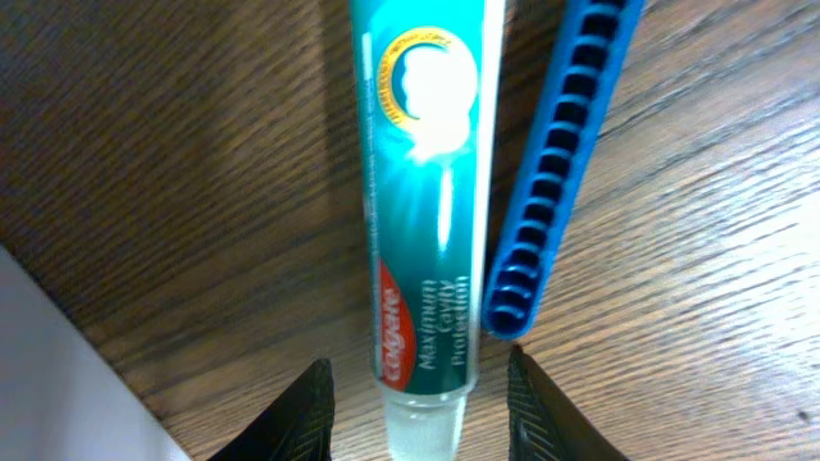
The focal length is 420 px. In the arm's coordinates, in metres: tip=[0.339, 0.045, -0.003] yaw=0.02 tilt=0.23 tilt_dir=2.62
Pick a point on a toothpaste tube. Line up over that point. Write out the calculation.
Toothpaste tube: at (426, 42)
Spot straight below the gripper: (405, 382)
Gap right in the image ~ 0.005 m
Gap up in the image ~ 0.070 m
Image right, in the arm's axes = (cos(yaw), sin(yaw)) = (cos(0.02), sin(0.02)) = (1.000, 0.020)
Image up, in the arm's axes = (-sin(yaw), cos(yaw)) = (-0.020, 1.000)
Move = gap right * image right + gap up * image up = 0.005 * (1.000, 0.020) + 0.070 * (-0.020, 1.000) = (0.004, 0.070) m
Target = tip + move = (0.339, 0.045) + (0.004, 0.070) = (0.343, 0.115) m
Distance to move = sqrt(0.004**2 + 0.070**2) = 0.070 m
Already lined up (within 0.02 m)? 0.070 >= 0.02, so no
